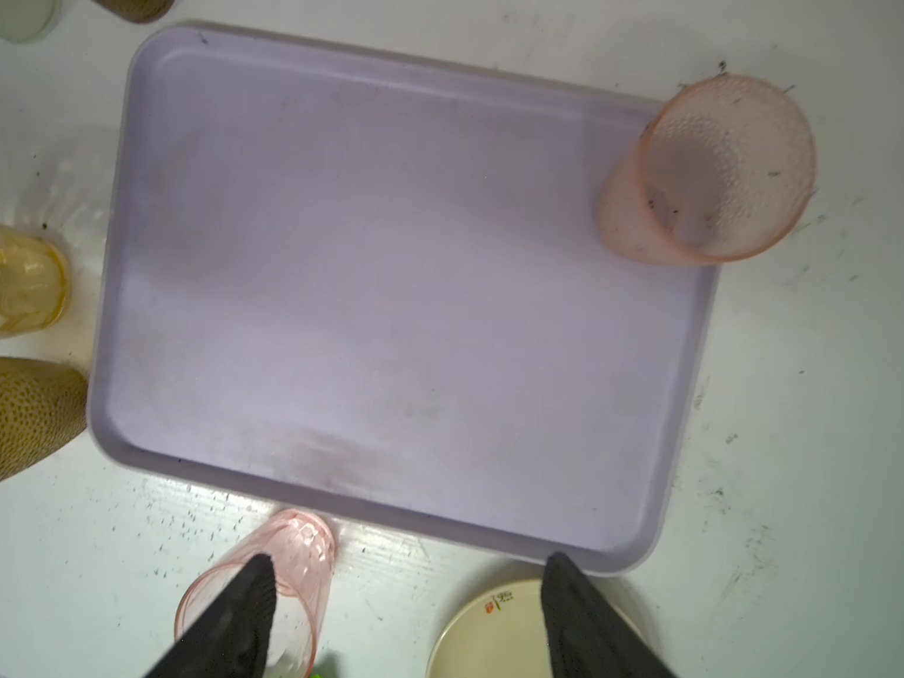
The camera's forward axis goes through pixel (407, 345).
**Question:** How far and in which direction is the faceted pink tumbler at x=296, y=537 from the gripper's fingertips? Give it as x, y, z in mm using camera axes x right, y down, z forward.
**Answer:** [-67, 56, 142]

